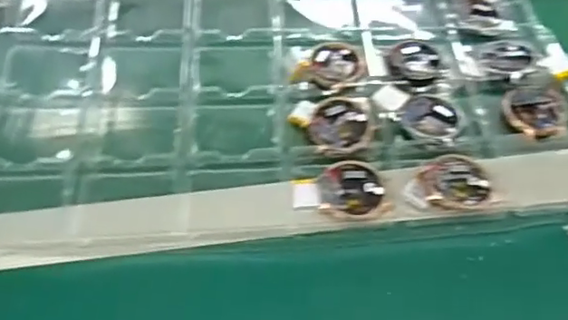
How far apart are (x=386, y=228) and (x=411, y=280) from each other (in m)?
0.04

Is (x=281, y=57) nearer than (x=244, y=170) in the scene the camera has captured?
No

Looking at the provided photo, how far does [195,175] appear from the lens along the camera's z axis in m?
0.40

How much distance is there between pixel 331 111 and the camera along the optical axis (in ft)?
1.38

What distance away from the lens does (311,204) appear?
0.38 metres

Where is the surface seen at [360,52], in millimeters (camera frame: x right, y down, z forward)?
(61, -87, 463)

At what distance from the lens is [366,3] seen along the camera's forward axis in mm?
498

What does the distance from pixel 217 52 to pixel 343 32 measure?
0.10m

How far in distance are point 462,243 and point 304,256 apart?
10.0 cm

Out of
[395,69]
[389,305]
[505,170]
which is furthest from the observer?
[395,69]

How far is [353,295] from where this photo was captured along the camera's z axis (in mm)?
347

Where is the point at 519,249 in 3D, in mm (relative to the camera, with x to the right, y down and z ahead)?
(149, 56, 366)

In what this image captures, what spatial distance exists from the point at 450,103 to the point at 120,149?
10.05 inches

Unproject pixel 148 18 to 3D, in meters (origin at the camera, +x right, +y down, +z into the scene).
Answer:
(-0.111, -0.116, 0.473)

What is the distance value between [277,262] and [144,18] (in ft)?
0.79

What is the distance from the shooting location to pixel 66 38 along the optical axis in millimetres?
454

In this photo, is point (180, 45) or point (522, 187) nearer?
point (522, 187)

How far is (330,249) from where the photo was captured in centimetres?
36.2

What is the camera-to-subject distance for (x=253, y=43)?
0.47 m

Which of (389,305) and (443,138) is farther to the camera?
(443,138)

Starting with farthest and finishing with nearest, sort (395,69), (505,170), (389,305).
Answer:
(395,69), (505,170), (389,305)

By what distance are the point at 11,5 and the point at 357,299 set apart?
352mm

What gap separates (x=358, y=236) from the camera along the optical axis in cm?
36.7
